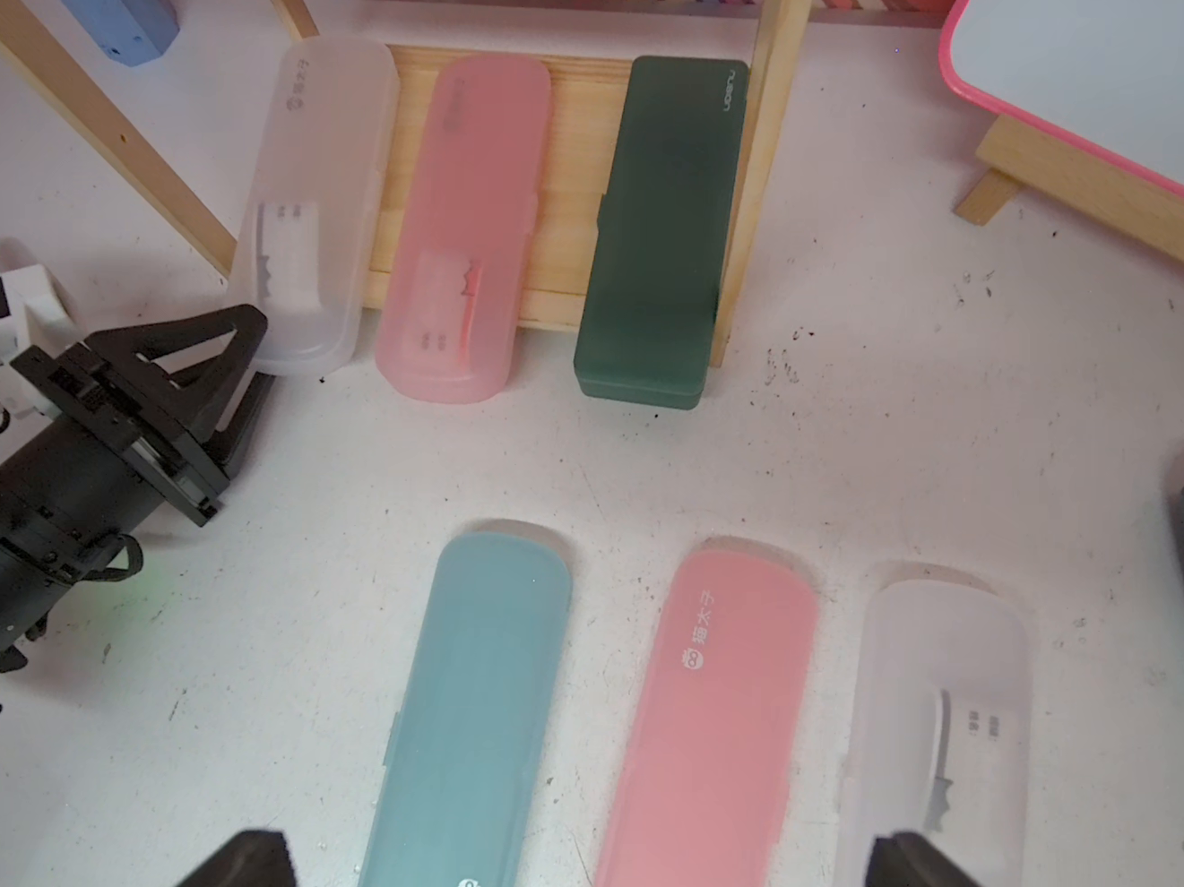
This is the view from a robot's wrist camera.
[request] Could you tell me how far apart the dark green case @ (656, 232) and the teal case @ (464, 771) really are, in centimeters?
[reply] 28 cm
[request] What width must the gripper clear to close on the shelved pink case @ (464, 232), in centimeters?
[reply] 8 cm
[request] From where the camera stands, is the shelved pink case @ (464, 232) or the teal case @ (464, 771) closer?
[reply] the teal case
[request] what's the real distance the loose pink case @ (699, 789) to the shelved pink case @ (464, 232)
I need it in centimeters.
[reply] 31 cm
